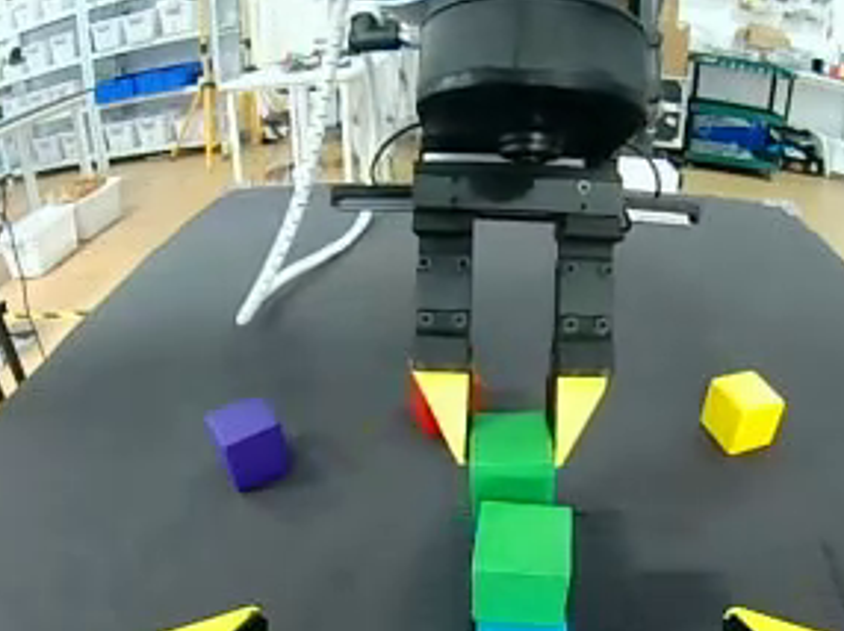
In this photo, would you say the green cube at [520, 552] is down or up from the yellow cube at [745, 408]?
down
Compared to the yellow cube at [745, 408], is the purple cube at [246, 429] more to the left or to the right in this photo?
left
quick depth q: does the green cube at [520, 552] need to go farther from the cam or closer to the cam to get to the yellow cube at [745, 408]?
farther
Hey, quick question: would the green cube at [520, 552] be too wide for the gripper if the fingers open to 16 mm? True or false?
true
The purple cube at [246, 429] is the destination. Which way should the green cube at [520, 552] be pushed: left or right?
left
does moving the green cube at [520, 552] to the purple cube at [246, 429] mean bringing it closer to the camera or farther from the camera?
farther
